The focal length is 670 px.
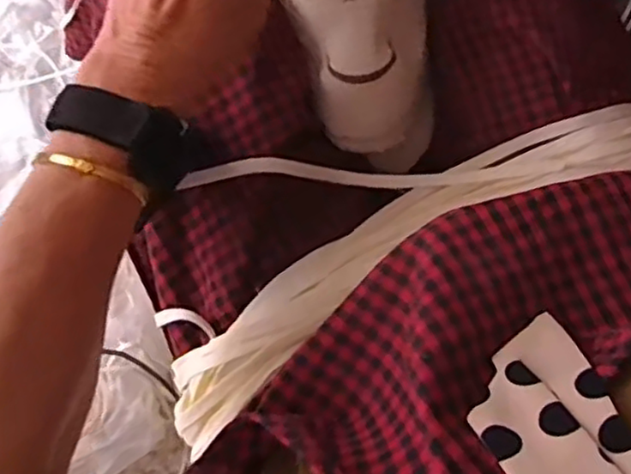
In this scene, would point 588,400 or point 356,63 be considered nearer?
point 588,400

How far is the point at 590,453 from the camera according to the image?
225 mm

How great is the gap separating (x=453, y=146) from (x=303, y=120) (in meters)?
0.118

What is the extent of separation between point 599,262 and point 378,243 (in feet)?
0.431

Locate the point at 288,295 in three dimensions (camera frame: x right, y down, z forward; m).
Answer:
(-0.014, 0.033, 0.388)

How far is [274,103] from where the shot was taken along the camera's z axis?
0.406 metres

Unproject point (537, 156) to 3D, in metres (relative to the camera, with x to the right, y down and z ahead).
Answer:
(0.138, -0.050, 0.397)

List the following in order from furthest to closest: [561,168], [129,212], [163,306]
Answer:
[163,306] → [561,168] → [129,212]

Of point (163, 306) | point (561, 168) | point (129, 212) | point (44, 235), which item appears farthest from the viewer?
point (163, 306)

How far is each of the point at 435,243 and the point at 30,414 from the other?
0.186m

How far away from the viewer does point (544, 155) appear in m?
0.395

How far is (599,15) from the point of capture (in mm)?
408

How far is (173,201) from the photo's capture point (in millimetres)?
429

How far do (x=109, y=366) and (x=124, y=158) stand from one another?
1.554ft

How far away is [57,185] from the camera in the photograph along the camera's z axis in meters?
0.312

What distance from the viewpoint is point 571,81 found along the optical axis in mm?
396

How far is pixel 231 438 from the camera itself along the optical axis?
13.14 inches

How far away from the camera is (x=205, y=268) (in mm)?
420

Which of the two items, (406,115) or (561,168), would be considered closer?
(561,168)

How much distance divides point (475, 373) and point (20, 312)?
19.1 cm

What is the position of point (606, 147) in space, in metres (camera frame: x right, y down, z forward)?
(0.176, -0.054, 0.384)

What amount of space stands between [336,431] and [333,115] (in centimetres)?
20.5

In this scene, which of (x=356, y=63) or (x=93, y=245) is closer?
(x=93, y=245)
